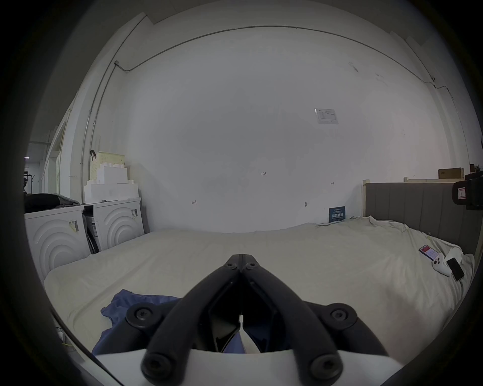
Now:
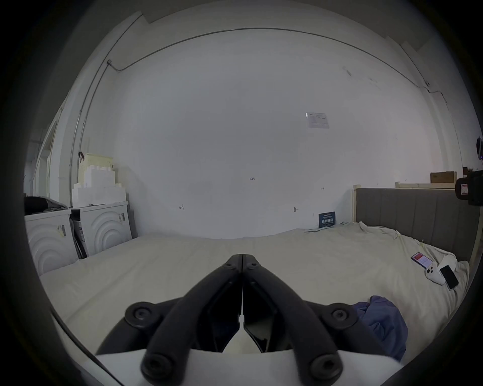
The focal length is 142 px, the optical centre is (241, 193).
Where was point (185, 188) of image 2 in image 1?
[198, 184]
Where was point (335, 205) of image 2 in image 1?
[345, 199]
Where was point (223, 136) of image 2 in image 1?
[234, 133]
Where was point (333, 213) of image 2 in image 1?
[343, 208]
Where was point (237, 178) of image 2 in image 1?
[249, 173]
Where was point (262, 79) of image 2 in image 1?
[271, 76]
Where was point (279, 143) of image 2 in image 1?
[289, 139]
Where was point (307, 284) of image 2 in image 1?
[319, 273]
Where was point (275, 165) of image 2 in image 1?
[286, 160]
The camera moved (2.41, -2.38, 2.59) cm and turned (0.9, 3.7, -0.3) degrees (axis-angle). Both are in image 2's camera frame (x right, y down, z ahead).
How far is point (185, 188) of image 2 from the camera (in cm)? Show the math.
Match in image 1: (198, 184)
Lens distortion: small
With the camera's turn undone = (198, 184) rotated by (-0.9, -3.7, 0.3) degrees = (188, 186)
Parallax in x = 188 - 185 = 3 px, too small to triangulate
Estimated depth ~ 119.0 cm
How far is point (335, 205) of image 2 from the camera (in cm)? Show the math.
Match in image 1: (345, 199)
Lens distortion: too large to triangulate
Estimated depth ~ 110.2 cm
